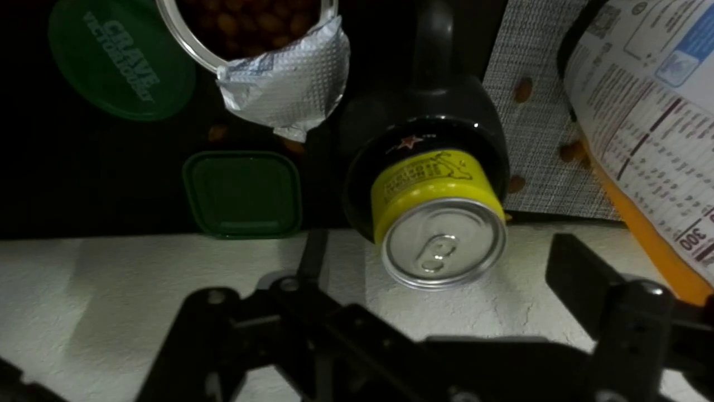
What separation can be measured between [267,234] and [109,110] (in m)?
0.151

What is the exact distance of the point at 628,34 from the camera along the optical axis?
0.226 metres

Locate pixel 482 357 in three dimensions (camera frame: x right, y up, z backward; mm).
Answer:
(27, -34, -90)

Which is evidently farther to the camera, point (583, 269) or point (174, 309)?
point (174, 309)

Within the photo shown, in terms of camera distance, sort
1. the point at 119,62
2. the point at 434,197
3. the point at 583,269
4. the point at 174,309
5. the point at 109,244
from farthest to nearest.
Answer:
1. the point at 109,244
2. the point at 174,309
3. the point at 119,62
4. the point at 434,197
5. the point at 583,269

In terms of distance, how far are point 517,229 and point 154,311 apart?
0.313 meters

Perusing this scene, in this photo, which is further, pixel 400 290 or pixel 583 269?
pixel 400 290

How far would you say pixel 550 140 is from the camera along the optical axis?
31.9 centimetres

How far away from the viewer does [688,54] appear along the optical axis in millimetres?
194

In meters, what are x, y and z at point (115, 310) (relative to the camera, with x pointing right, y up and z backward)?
(-0.185, -0.082, -0.311)

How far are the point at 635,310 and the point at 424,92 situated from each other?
13.0 centimetres

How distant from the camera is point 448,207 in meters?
0.162

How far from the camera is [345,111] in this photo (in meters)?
0.224

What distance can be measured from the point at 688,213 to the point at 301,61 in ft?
0.629

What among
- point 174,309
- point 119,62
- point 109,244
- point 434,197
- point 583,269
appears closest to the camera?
point 583,269

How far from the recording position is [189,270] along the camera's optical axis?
0.339 metres

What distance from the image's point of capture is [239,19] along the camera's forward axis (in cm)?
22.0

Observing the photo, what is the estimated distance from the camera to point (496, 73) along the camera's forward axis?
0.283 m

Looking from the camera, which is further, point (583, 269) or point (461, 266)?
point (461, 266)

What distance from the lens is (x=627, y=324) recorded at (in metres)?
0.092

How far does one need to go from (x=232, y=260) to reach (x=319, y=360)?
10.63 inches

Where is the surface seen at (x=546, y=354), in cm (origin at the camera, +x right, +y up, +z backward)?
(4.2, -3.4, -9.1)
